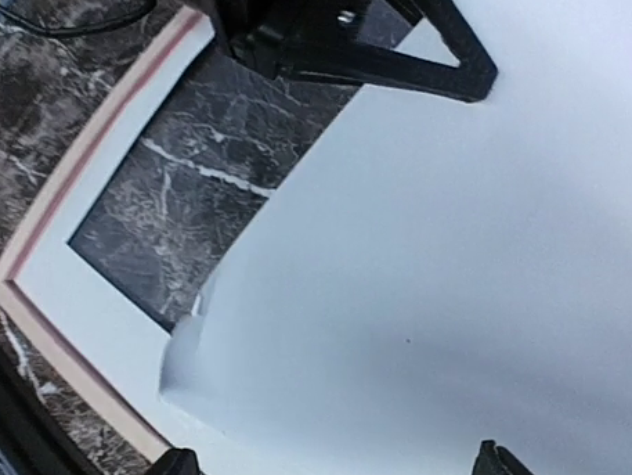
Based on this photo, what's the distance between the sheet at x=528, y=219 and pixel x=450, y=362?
Roughly 2.4 inches.

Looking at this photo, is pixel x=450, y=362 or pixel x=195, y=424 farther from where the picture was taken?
Pixel x=195, y=424 is further away.

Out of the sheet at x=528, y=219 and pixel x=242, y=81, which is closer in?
Should be the sheet at x=528, y=219.

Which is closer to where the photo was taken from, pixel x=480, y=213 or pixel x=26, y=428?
Pixel x=480, y=213 is closer.

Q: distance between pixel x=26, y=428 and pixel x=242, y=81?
11.2 inches

